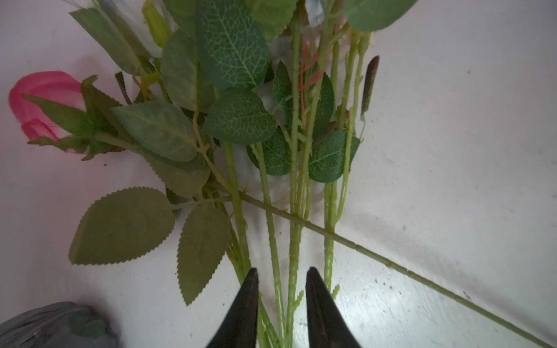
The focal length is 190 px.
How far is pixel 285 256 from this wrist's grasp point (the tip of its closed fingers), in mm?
62

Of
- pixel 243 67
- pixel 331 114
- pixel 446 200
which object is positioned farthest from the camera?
pixel 446 200

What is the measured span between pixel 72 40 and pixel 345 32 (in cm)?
24.8

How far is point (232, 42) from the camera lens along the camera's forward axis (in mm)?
98

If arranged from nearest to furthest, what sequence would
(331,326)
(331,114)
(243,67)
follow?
(331,326) < (243,67) < (331,114)

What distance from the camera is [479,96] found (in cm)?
14.8

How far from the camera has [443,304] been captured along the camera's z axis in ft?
0.469

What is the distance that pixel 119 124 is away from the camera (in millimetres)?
116

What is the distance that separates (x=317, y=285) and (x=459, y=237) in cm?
13.4

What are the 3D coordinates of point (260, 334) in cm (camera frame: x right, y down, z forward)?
(-1.5, 11.0, 14.0)

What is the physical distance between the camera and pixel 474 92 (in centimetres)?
14.8

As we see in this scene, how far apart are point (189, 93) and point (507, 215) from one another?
0.233 metres

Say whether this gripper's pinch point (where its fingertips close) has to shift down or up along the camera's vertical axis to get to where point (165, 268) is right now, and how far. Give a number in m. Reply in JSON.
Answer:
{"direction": "down", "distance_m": 0.026}

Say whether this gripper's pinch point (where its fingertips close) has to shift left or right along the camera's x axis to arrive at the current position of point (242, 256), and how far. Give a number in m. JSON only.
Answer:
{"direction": "left", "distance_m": 0.025}

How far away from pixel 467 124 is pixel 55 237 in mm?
354

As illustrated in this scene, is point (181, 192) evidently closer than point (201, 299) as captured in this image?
Yes

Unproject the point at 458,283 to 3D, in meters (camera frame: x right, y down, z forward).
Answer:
(0.131, 0.078, 0.143)

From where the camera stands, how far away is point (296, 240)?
131 millimetres

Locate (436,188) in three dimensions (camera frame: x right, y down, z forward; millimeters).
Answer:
(118, 13, 147)

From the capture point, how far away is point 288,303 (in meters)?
0.134

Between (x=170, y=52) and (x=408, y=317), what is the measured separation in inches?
9.07

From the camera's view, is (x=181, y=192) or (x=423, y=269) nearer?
(x=181, y=192)

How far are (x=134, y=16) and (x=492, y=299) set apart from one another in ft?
0.978

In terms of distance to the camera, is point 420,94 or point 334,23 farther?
point 420,94

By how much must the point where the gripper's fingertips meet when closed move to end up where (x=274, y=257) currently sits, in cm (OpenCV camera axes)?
(-0.3, 0.9, 5.1)

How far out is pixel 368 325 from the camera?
14.7cm

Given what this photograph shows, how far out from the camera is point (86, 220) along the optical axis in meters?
0.116
